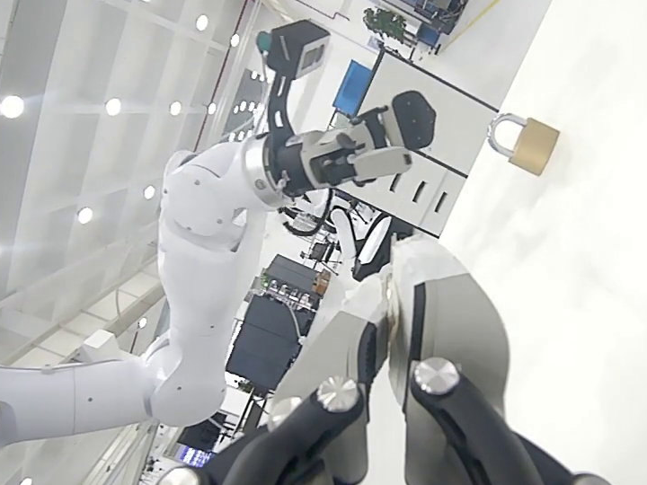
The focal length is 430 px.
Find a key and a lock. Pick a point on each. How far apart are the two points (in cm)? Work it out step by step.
Key: pixel (392, 299), depth ≈ 11.3 cm
Lock: pixel (527, 145), depth ≈ 39.9 cm
Difference in the image plane ≈ 18.7 cm
Depth difference = 39.9 - 11.3 = 28.6 cm
Distance = √(difference in the image plane² + depth difference²) = √(18.7² + 28.6²) = 34.2 cm
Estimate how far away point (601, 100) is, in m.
0.34
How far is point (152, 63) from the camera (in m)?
4.72
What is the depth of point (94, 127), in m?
4.26
